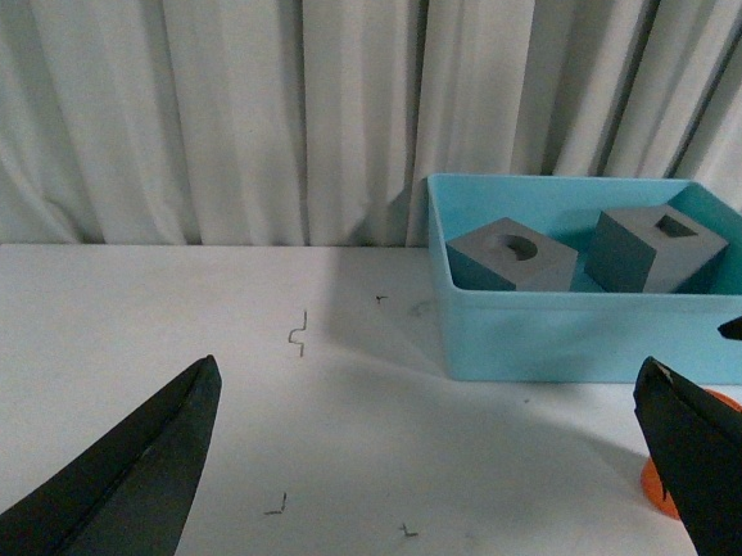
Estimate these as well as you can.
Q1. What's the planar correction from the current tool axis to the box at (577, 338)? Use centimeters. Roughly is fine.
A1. right by 16 cm, then down by 20 cm

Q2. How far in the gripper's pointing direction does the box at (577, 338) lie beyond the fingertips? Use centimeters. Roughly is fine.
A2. 25 cm

